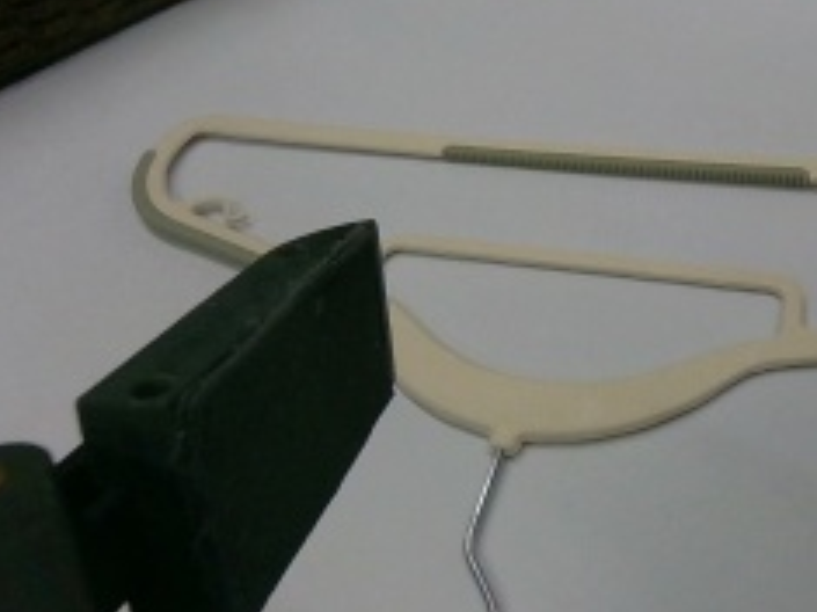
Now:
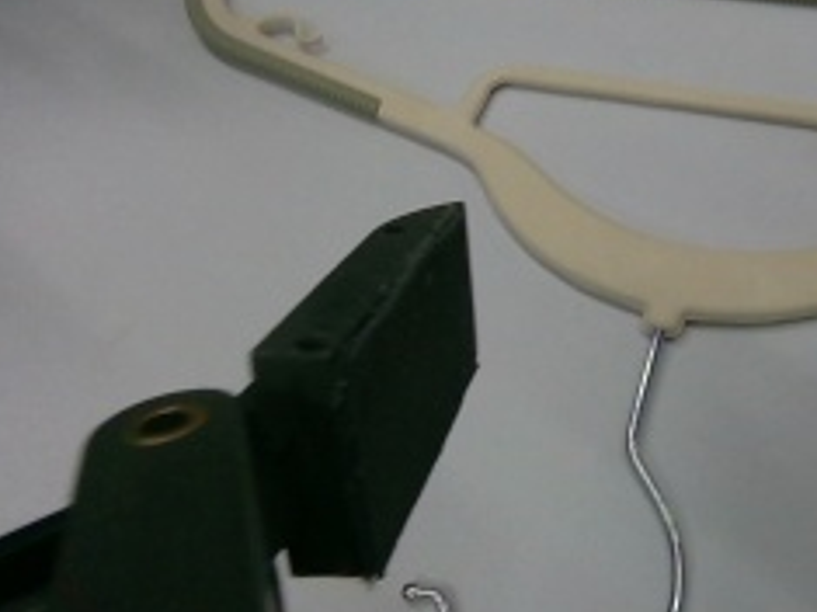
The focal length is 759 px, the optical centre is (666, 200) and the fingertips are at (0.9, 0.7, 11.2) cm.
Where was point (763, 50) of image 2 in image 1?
[609, 216]
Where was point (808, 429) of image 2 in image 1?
[614, 528]
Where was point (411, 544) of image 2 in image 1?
out of view
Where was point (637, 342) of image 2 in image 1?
[482, 461]
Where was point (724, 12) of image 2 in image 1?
[582, 185]
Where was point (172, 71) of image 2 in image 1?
[115, 249]
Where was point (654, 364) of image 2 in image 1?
[494, 478]
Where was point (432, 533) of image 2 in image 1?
out of view
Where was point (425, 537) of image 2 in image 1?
out of view
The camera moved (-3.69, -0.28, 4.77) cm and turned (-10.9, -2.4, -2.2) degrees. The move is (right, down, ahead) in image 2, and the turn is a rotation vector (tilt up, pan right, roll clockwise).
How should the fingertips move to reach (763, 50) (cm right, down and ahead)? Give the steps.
Match in image 1: (609, 216)
Lens distortion: small
Corrected for the turn = (609, 216) rotated by (10.9, 2.4, 2.2) degrees = (643, 69)
Shift in x = 643 - 763 = -120 px
Pixels from centre = 643 - 666 = -23 px
Depth = (focal length × move right - pixels from centre × move ahead) / shift = (759 × (-3.69) - (-23) × 4.77) / (-120) = (-2800.71 - (-109.71)) / (-120) = -2691 / (-120) = 22.4 cm
Right of the camera = (x - centre x) × depth / focal length = (763 - 666) × 22.4 / 759 = 2.9 cm
Down from the camera = (y - centre y) × depth / focal length = (50 - 200) × 22.4 / 759 = -4.4 cm
Offset = (right, down, depth) - fingertips = (2.9, -4.4, 22.4) - (0.9, 0.7, 11.2) = (2.0, -5.1, 11.2) cm
If I closed now, would that point be between the fingertips? no
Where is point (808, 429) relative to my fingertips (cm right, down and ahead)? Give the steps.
Match in image 1: (614, 528)
Lens distortion: small
Corrected for the turn = (614, 528) rotated by (10.9, 2.4, 2.2) degrees = (639, 366)
Shift in x = 639 - 808 = -169 px
Pixels from centre = 639 - 666 = -27 px
Depth = (focal length × move right - pixels from centre × move ahead) / shift = (759 × (-3.69) - (-27) × 4.77) / (-169) = (-2800.71 - (-128.79)) / (-169) = -2671.92 / (-169) = 15.8 cm
Right of the camera = (x - centre x) × depth / focal length = (808 - 666) × 15.8 / 759 = 3.0 cm
Down from the camera = (y - centre y) × depth / focal length = (429 - 200) × 15.8 / 759 = 4.8 cm
Offset = (right, down, depth) - fingertips = (3.0, 4.8, 15.8) - (0.9, 0.7, 11.2) = (2.1, 4.1, 4.6) cm
If I closed now, would that point be between the fingertips? no
